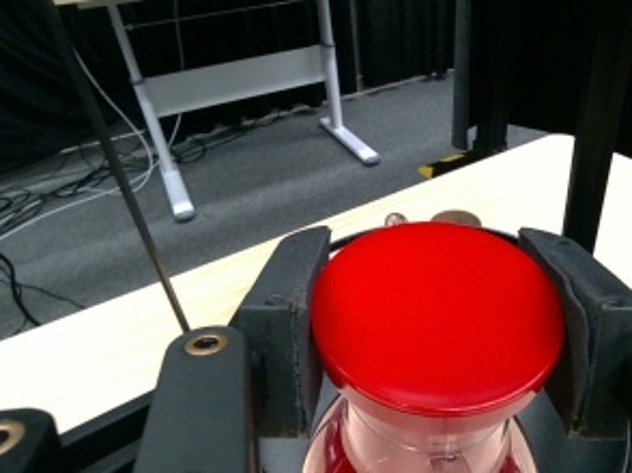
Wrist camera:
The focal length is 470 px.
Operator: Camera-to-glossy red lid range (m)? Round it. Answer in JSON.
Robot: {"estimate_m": 0.08}
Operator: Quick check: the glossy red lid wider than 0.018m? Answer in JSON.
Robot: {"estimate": true}
